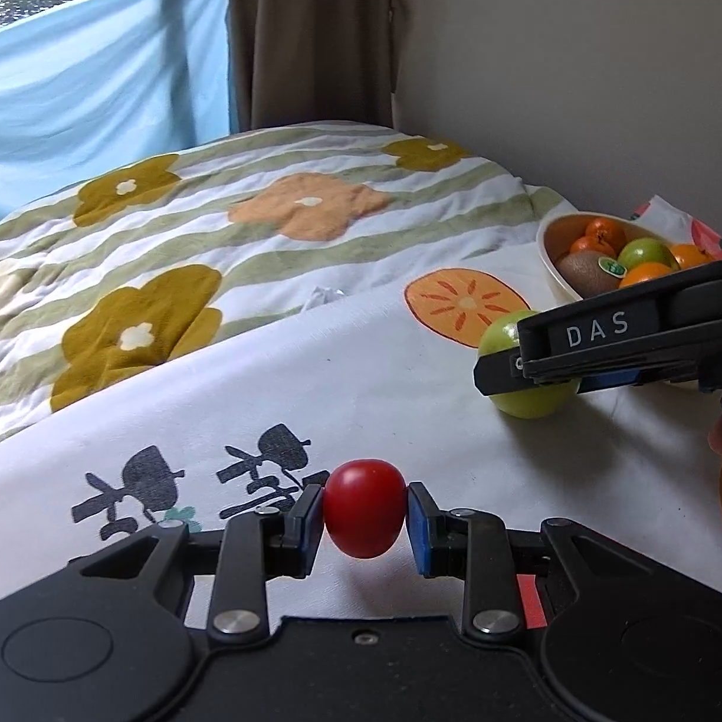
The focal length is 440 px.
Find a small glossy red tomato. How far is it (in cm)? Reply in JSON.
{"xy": [364, 509], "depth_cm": 13.4}
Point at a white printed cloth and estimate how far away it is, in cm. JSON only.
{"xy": [374, 412], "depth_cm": 22.2}
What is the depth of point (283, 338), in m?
0.257
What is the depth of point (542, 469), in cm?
20.1
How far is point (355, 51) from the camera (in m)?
1.114
